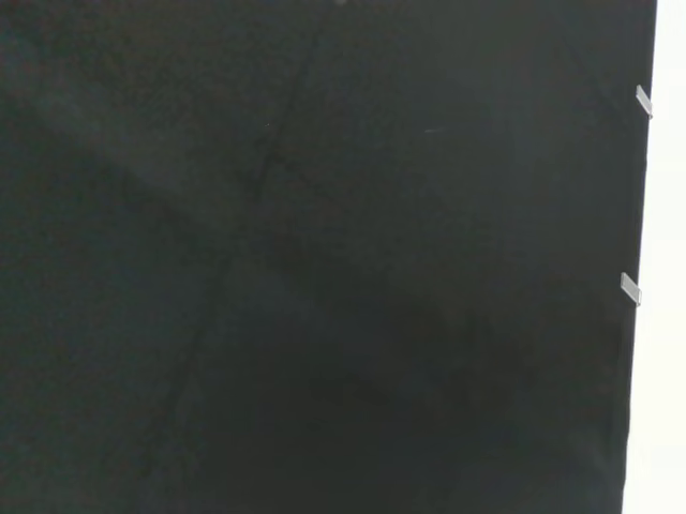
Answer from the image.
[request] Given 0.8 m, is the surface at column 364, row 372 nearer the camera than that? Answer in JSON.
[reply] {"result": true}
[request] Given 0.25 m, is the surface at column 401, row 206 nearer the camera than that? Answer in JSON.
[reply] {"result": false}
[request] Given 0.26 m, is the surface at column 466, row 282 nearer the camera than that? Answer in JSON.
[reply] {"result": false}
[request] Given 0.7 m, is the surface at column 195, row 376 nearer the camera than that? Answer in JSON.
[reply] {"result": true}
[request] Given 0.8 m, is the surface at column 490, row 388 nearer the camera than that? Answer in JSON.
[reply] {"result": true}
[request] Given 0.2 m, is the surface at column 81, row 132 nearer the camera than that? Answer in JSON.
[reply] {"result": false}
